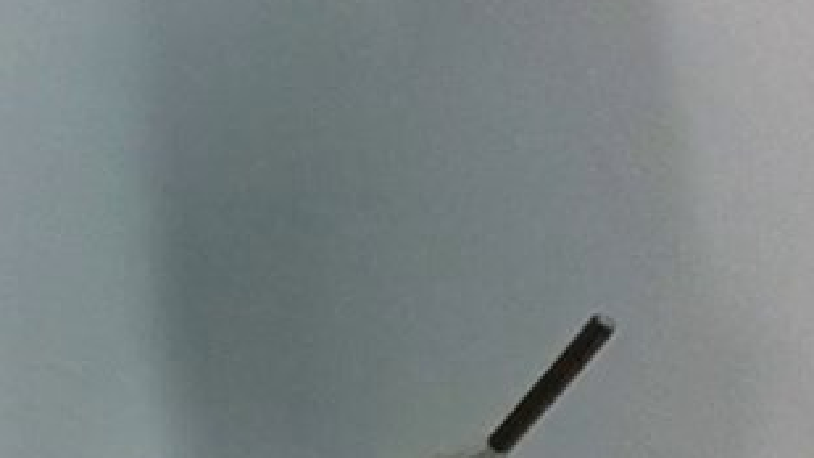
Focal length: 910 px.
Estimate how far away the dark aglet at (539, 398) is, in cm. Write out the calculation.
Physical span ≈ 2.8 cm
Edge pixels: (494, 452), (607, 320)
Apparent span = √((607 − 494)² + (452 − 320)²) = 174 px
Distance from the camera = focal length × physical span ÷ apparent span = 910 × 2.8 ÷ 174 = 14.6 cm
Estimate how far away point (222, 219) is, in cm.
15.4
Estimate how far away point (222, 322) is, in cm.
15.4
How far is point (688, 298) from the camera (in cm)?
13.4
